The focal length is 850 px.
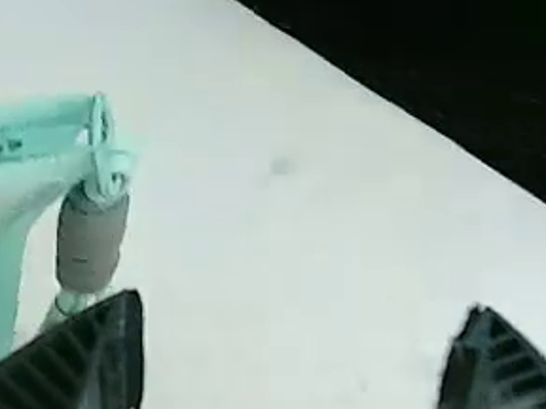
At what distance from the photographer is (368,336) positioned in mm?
430

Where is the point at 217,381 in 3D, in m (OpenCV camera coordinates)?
(-0.025, 0.079, 0.384)

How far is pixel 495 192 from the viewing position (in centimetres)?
51.5

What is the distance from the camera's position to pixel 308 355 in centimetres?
41.0

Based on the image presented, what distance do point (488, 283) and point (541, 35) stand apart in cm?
19.0

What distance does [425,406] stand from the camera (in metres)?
0.42

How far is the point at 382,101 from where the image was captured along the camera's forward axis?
1.715ft

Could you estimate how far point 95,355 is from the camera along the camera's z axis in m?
0.12

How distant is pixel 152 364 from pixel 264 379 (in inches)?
2.09

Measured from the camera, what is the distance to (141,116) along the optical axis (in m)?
0.45

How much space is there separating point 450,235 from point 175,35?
0.637ft

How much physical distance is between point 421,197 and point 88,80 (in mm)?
198

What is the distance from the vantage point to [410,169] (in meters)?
0.50

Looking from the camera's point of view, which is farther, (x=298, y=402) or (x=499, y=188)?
(x=499, y=188)

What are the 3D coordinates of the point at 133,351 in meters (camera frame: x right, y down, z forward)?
(-0.021, 0.022, 0.128)

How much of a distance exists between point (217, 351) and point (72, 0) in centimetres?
22.3

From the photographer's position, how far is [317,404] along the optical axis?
0.40 meters

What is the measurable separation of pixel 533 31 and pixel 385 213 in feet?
0.61

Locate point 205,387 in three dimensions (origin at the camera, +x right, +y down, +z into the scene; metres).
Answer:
(-0.030, 0.081, 0.380)

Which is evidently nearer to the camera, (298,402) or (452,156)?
(298,402)
